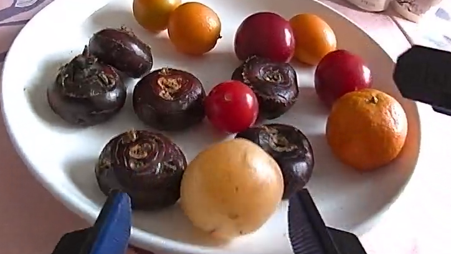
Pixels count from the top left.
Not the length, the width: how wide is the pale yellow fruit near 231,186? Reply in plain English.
That'd be about 1.7 in.
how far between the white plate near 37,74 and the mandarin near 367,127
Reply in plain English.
Looks like 7.5 in.
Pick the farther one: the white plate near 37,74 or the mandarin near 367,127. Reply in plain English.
The white plate.
